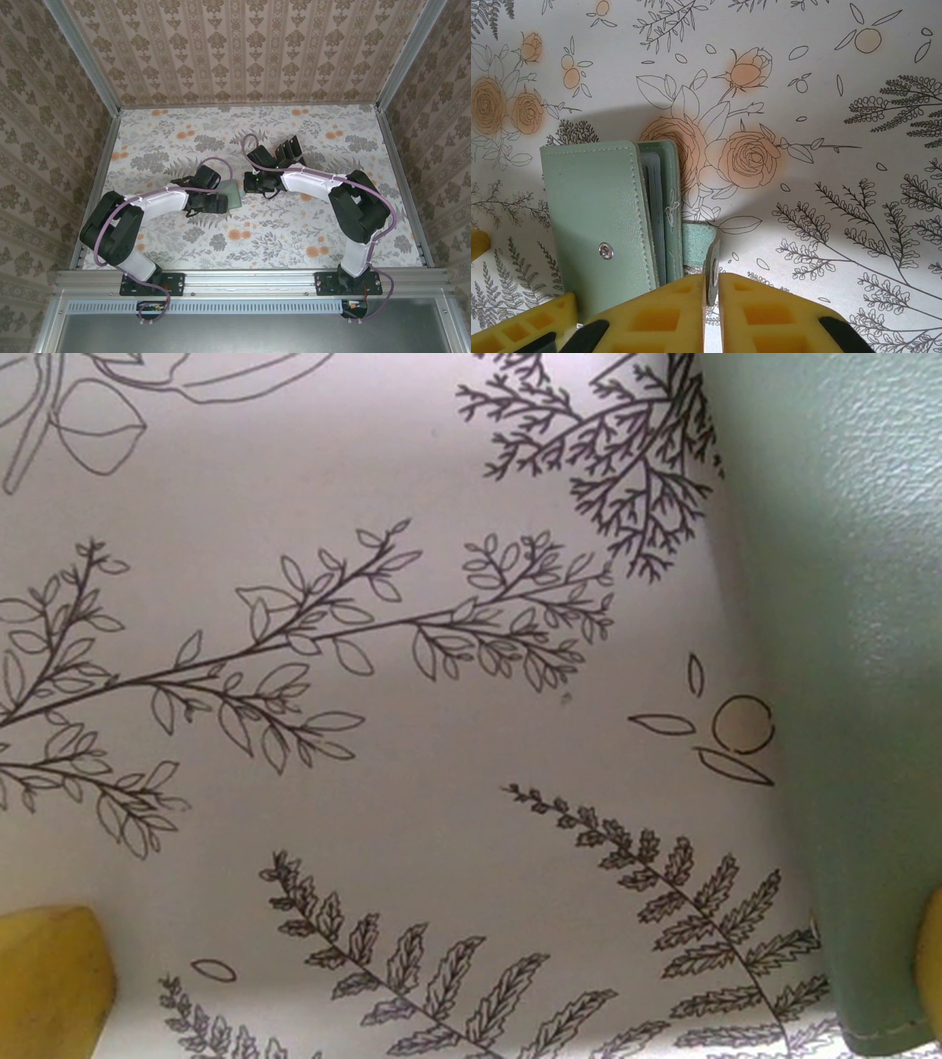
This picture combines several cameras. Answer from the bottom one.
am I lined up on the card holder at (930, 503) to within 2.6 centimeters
No.
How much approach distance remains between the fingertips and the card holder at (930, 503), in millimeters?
8 millimeters.
